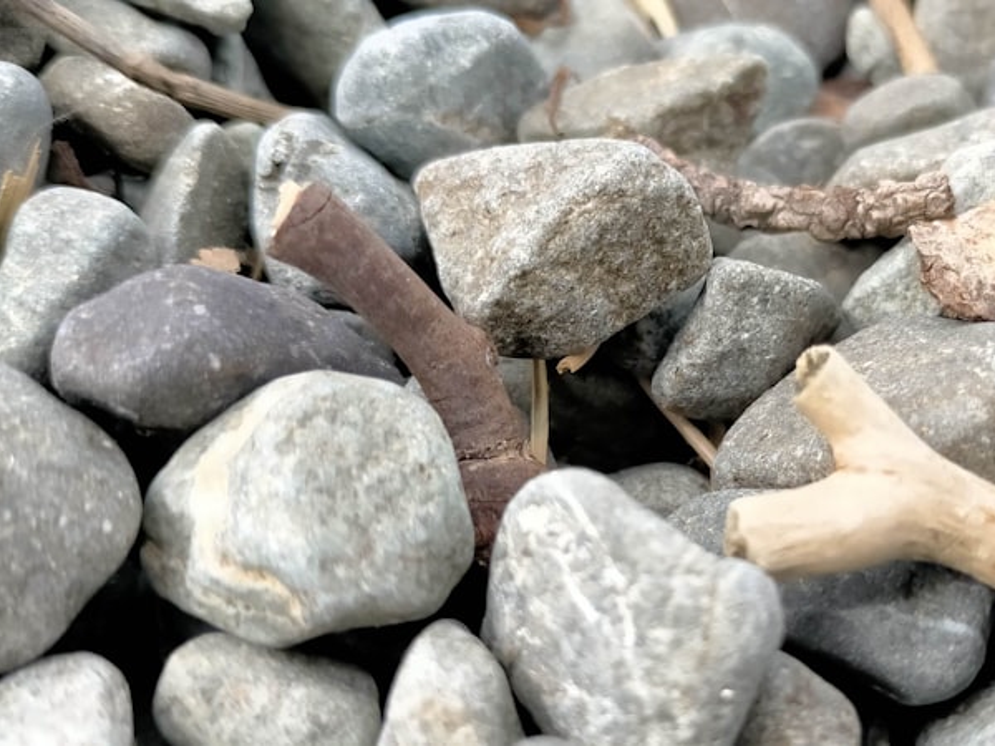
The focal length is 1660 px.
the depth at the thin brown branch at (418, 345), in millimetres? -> 210 millimetres from the camera.
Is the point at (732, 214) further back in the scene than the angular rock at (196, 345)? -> yep
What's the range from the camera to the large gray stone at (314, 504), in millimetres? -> It's about 177 millimetres away.
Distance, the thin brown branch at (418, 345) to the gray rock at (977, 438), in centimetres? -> Best guess: 7.0 centimetres.
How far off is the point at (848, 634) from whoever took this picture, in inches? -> The depth is 7.6 inches.
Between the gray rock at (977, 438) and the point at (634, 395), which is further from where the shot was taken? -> The point at (634, 395) is deeper.
